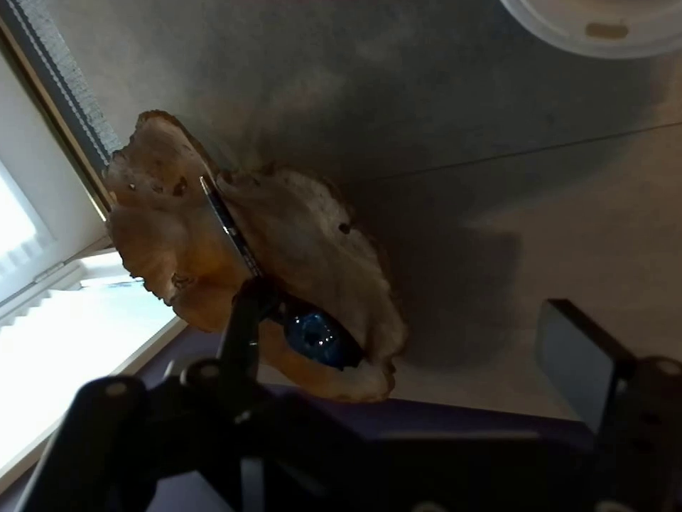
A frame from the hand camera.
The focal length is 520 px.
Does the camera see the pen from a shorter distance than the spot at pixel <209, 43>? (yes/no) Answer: No.
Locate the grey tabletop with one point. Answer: <611, 185>
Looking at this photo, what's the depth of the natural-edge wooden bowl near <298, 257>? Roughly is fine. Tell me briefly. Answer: Depth: 45 cm.
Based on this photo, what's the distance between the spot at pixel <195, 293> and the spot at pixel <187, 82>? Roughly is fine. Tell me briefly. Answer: Best guess: 20 cm.
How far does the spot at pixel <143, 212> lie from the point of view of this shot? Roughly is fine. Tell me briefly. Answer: It's roughly 47 cm from the lens.
